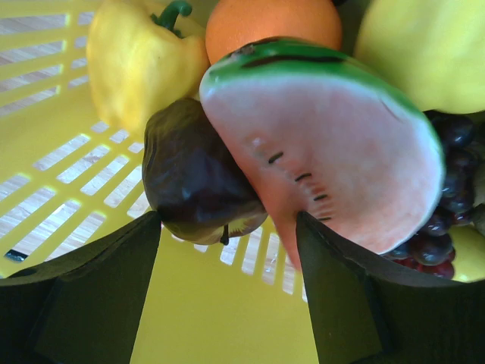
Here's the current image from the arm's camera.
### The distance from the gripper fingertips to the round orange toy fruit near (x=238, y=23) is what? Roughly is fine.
10 centimeters.

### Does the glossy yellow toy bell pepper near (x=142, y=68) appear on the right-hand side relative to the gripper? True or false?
False.

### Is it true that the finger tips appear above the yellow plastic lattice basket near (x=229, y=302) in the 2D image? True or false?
True.

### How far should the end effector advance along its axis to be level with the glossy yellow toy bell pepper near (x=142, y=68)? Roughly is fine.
7 centimeters.

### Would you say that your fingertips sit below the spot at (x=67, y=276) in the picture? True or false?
False.

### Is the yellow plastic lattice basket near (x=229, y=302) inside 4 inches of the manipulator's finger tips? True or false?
True.

